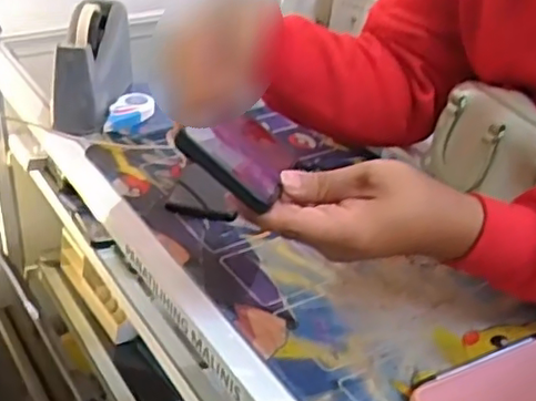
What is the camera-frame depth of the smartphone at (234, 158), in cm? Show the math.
Edge pixels: (180, 128), (273, 204)
Actual size across the line of sight ≈ 9.0 cm
Apparent size = √((273 - 180)² + (204 - 128)²) = 120 px
Focal length ≈ 680 px
Distance from the camera = focal length × actual size / apparent size = 680 × 9.0 / 120 = 51.0 cm
